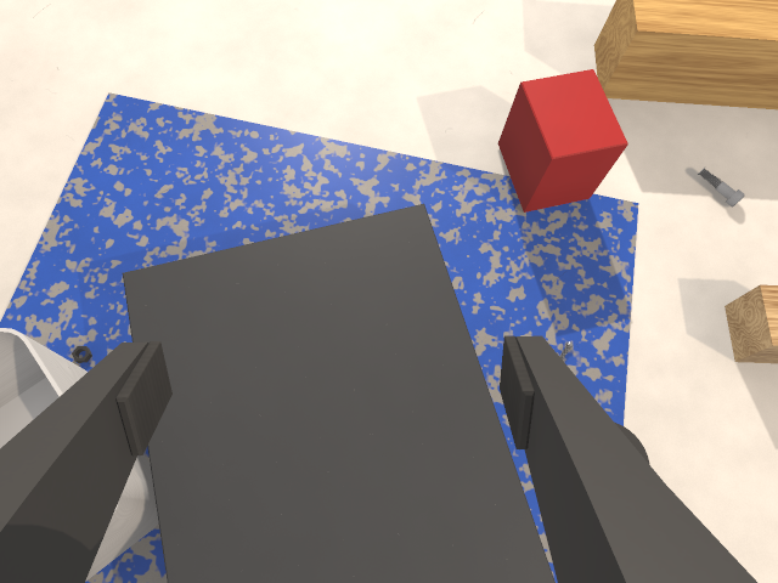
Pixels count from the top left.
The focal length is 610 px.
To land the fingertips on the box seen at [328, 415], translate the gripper 21 millimetres left, 150 millimetres down and 165 millimetres forward.
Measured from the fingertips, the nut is 333 millimetres away.
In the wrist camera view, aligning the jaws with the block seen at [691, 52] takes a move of 232 millimetres right and 9 millimetres up.
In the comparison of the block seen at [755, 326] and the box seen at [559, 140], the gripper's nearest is the box.
